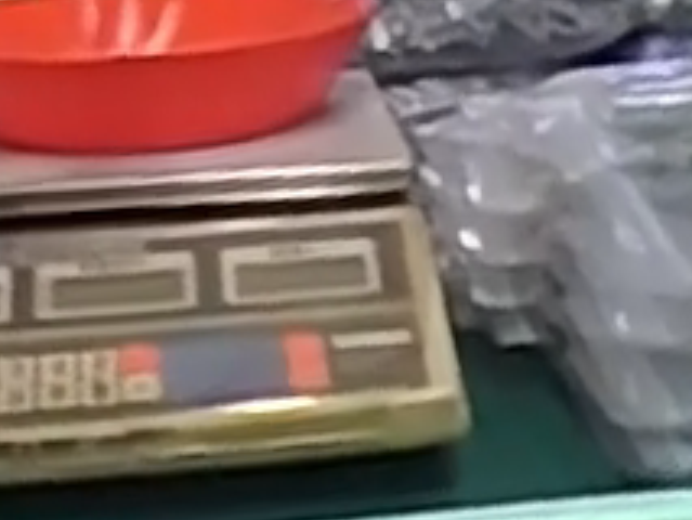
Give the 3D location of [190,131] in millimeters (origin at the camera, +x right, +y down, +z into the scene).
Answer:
(-66, -55, 830)

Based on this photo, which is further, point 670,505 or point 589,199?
point 589,199

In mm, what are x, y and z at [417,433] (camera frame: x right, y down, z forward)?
(27, 65, 739)

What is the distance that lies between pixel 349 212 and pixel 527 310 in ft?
0.32

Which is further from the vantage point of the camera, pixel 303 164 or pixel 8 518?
pixel 303 164

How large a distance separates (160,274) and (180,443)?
81 millimetres

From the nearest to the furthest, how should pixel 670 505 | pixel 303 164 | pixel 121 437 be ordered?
pixel 670 505 → pixel 121 437 → pixel 303 164

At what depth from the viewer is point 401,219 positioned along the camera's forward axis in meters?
0.79

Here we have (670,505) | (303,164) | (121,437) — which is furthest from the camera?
(303,164)

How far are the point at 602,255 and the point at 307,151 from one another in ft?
0.48

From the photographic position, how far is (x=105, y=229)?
2.590 ft

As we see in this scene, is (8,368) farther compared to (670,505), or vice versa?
(8,368)

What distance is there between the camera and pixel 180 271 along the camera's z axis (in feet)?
2.55

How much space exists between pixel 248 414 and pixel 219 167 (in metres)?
0.13

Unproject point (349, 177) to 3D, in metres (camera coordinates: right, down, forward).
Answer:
(0.001, -0.034, 0.806)

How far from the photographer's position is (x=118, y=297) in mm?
774

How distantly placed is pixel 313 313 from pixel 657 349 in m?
0.14

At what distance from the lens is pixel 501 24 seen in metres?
1.12

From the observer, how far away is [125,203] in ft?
2.62

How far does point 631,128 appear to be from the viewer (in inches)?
31.04

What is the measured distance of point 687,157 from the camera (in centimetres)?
77.8

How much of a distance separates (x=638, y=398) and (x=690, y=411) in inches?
0.76

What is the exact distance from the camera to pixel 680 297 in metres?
0.72
